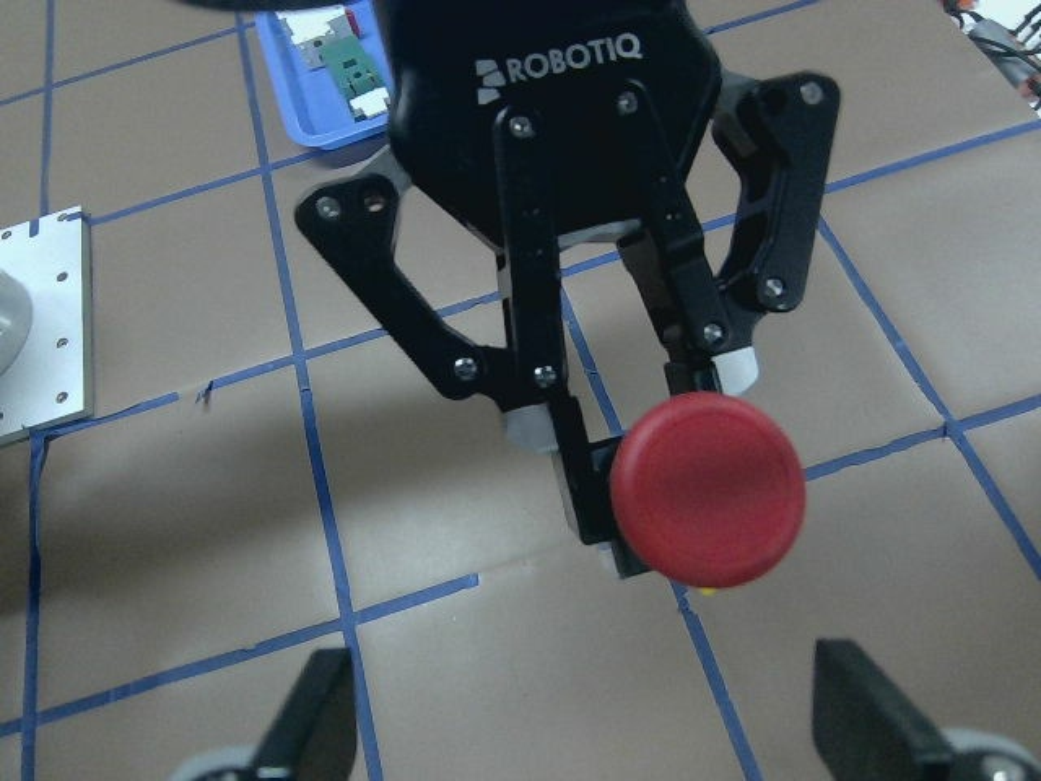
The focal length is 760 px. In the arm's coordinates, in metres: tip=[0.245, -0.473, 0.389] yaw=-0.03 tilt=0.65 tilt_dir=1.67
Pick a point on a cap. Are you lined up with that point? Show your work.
Cap: at (709, 492)
Going straight down, the gripper lands at: (607, 777)
Error right in the image ≈ 0.029 m
Error up in the image ≈ 0.029 m
Image right, in the arm's axes = (cos(yaw), sin(yaw)) = (cos(-0.03), sin(-0.03)) = (1.000, -0.030)
Image up, in the arm's axes = (-sin(yaw), cos(yaw)) = (0.030, 1.000)
Move = error right × image right + error up × image up = 0.029 × (1.000, -0.030) + 0.029 × (0.030, 1.000) = (0.030, 0.028) m
Target = tip + move = (0.245, -0.473) + (0.030, 0.028) = (0.275, -0.445) m
Length of the move = √(0.030² + 0.028²) = 0.041 m
Lined up (within 0.02 m)? 0.041 ≥ 0.02, so no
